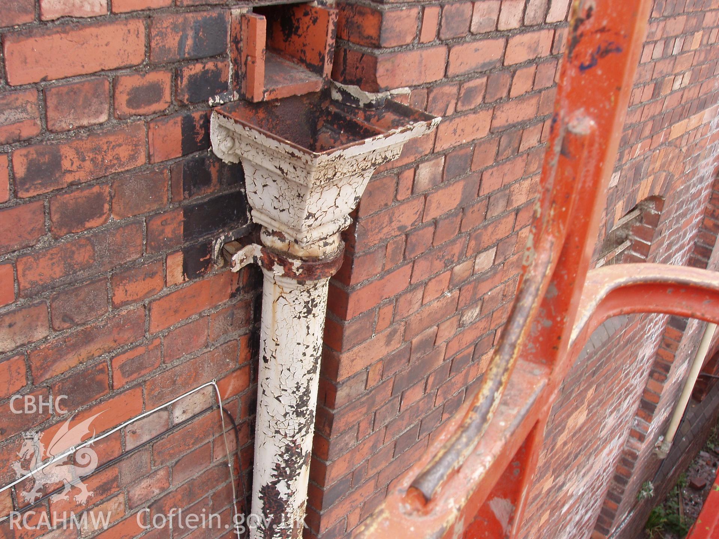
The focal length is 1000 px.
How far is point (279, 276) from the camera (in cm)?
175.6
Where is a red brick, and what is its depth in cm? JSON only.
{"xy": [78, 160], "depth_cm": 147.6}
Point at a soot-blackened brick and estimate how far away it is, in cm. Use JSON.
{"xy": [188, 36], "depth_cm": 153.4}
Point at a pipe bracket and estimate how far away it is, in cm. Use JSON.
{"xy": [281, 261], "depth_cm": 172.8}
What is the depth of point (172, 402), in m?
1.785
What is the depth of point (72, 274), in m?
1.533
